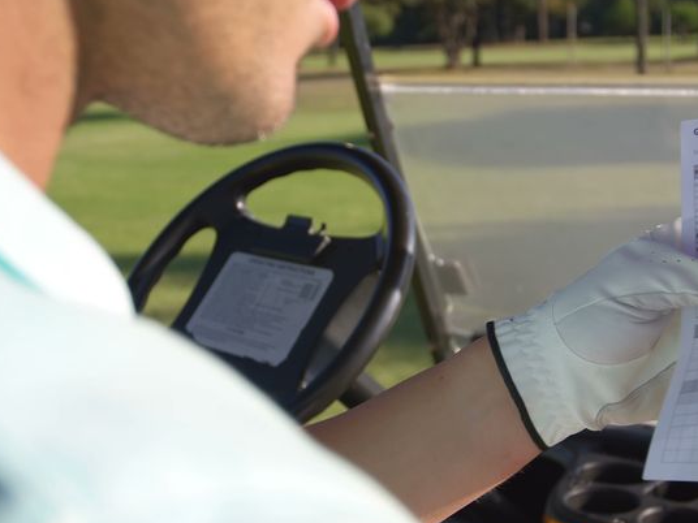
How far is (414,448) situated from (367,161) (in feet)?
2.40

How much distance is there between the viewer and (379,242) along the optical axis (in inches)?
71.0

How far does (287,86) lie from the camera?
29.7 inches

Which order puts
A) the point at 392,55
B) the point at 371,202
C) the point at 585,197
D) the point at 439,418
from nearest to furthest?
1. the point at 439,418
2. the point at 585,197
3. the point at 371,202
4. the point at 392,55

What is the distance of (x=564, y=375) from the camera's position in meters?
1.25

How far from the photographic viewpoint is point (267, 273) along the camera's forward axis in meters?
1.93

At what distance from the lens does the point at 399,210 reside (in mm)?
1756

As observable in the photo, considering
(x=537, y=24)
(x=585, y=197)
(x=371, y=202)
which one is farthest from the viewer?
(x=537, y=24)

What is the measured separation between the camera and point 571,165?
1.95 m

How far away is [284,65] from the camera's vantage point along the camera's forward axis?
2.39ft

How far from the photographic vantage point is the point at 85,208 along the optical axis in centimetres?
818

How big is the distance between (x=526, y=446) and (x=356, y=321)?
0.60 m

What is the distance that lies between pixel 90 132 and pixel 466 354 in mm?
14626

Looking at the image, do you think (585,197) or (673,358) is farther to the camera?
(585,197)

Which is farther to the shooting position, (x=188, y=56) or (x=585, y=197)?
(x=585, y=197)

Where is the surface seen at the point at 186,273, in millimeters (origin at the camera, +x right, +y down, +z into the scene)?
(-391, 30, 2789)

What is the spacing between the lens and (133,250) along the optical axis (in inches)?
253

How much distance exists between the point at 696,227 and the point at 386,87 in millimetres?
1072

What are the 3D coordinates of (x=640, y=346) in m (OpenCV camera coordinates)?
(0.33, 0.10, 1.26)

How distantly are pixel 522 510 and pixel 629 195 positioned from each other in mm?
543

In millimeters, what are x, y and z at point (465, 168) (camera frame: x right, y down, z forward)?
(218, -174, 2125)

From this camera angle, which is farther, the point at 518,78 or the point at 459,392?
the point at 518,78

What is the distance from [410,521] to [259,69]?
0.35 meters
